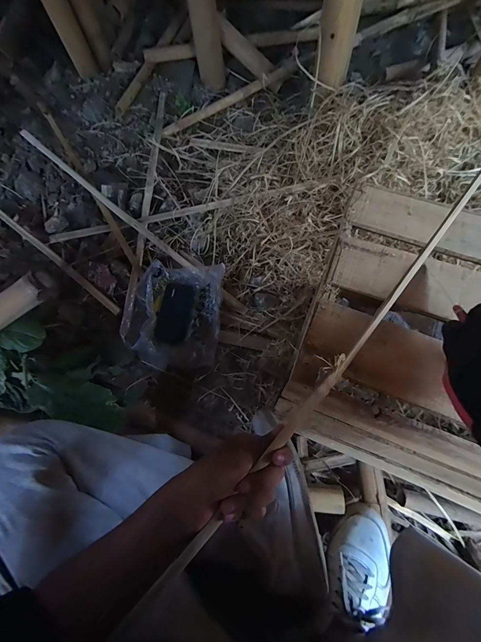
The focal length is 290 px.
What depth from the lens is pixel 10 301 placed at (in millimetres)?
522

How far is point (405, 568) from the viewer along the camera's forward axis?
36.5cm

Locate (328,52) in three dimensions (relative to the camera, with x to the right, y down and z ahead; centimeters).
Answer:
(24.5, -74.5, 80.7)

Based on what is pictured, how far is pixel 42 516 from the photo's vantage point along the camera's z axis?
39.8cm

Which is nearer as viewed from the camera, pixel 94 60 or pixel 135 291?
pixel 135 291

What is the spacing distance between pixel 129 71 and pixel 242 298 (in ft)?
3.476

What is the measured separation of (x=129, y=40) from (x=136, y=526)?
164.4 centimetres

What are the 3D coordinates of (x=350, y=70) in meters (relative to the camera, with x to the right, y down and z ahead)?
(0.438, -0.991, 1.150)

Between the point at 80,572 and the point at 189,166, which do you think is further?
the point at 189,166

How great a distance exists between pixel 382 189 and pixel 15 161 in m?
1.230

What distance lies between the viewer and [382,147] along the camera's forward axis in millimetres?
805

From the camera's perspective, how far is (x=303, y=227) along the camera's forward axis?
832mm

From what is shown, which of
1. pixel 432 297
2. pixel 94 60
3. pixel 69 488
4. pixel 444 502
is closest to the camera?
pixel 432 297

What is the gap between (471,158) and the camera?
80.4 cm

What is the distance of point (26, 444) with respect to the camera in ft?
1.474

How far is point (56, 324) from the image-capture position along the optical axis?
2.620 ft

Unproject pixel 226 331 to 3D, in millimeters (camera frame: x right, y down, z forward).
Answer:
(-38, 27, 760)

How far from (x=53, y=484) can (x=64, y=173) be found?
1.035m

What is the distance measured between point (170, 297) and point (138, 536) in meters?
0.591

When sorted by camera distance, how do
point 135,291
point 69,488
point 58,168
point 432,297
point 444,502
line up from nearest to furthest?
point 432,297 < point 69,488 < point 444,502 < point 135,291 < point 58,168

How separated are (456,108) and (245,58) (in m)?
0.767

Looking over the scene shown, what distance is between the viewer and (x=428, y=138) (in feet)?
2.615
